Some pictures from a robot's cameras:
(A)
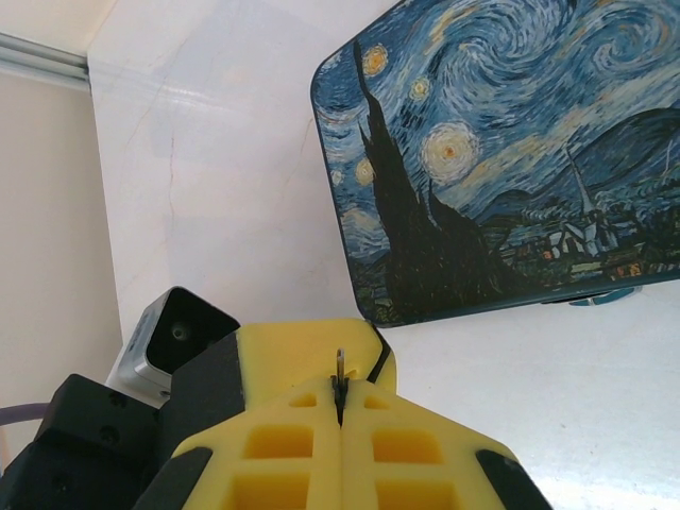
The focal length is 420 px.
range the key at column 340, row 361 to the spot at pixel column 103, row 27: 65.7 centimetres
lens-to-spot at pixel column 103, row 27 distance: 56.3 centimetres
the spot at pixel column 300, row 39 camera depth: 31.3 centimetres
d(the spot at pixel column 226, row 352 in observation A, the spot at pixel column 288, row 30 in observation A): 28.7 centimetres
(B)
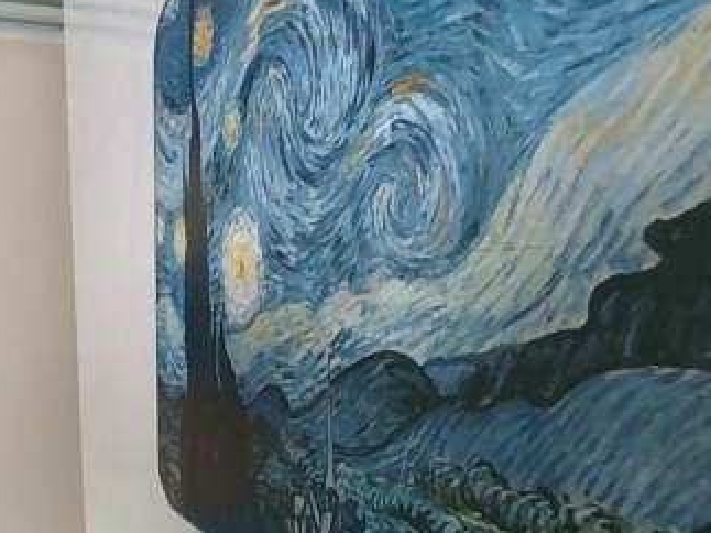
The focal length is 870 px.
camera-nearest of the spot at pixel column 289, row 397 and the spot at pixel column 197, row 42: the spot at pixel column 289, row 397
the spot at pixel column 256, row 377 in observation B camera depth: 16.4 centimetres
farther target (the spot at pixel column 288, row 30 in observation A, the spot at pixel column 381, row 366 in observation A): the spot at pixel column 288, row 30 in observation A
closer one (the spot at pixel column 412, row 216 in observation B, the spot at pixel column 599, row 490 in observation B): the spot at pixel column 599, row 490 in observation B
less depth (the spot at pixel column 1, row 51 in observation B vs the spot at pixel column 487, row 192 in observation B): the spot at pixel column 487, row 192 in observation B
